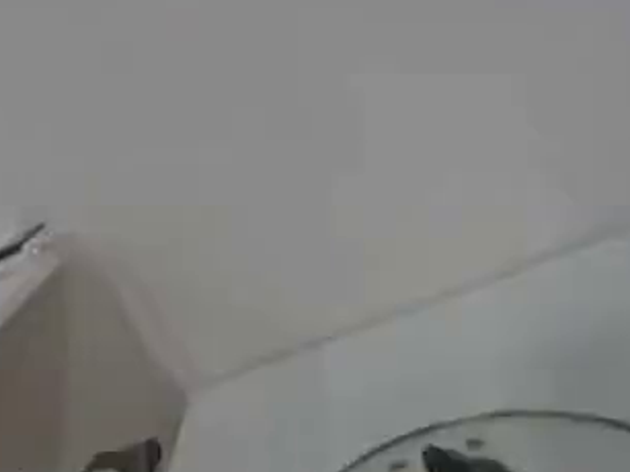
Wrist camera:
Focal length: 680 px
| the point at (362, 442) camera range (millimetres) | 529 |
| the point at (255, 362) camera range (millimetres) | 731 |
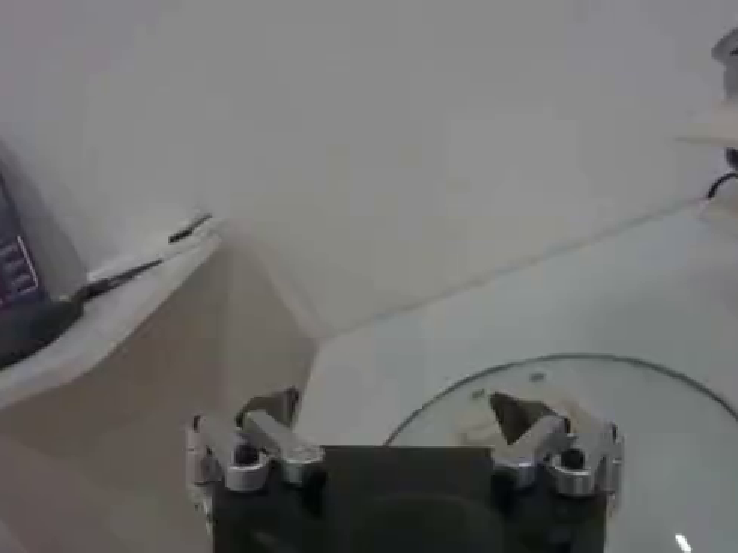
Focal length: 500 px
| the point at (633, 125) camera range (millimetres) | 593 |
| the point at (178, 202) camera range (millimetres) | 677 |
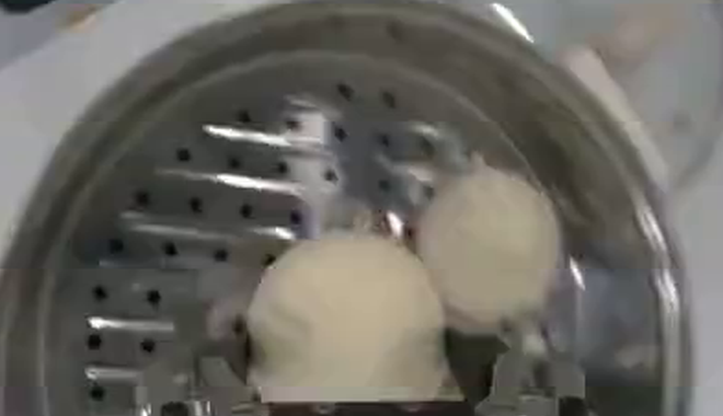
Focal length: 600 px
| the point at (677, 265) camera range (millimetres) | 277 |
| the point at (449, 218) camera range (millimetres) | 293 |
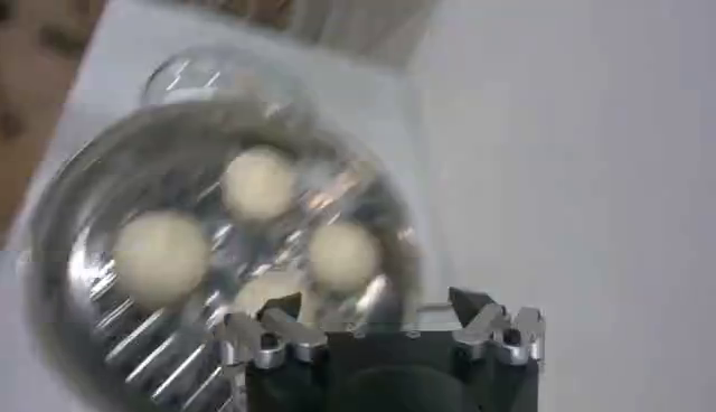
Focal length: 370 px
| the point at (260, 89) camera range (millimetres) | 686 |
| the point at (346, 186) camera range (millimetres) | 406 |
